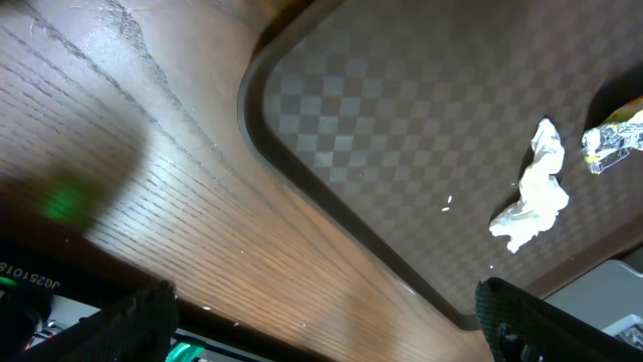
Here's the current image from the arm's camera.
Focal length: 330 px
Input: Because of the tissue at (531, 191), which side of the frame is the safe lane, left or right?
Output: left
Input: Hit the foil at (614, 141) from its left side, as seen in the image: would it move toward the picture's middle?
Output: no
